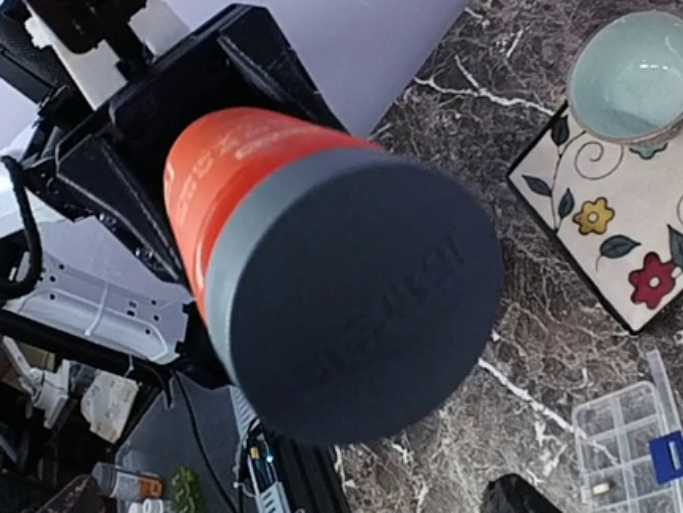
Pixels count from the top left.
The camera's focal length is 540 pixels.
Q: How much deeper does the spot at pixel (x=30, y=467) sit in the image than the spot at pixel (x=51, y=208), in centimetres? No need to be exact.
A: 259 cm
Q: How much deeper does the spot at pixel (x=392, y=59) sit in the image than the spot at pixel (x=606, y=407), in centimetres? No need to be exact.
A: 37 cm
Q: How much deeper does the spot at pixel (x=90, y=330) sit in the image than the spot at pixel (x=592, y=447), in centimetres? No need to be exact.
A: 17 cm
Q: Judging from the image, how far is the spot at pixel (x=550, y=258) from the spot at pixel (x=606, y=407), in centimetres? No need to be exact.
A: 14 cm
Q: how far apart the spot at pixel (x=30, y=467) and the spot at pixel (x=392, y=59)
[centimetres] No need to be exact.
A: 343 cm
